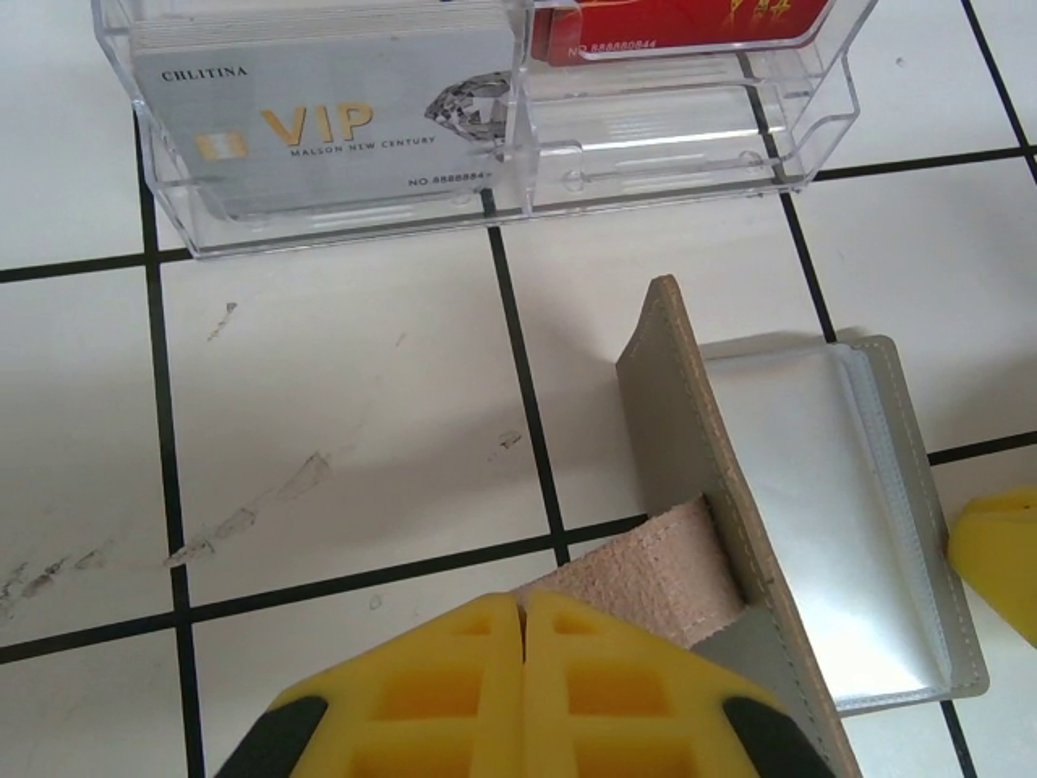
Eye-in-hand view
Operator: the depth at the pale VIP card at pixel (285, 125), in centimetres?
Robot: 16 centimetres.
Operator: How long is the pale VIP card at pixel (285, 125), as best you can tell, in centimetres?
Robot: 8 centimetres.
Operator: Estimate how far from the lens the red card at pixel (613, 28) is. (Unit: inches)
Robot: 7 inches.
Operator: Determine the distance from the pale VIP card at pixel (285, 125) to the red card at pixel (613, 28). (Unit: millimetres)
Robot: 92 millimetres.
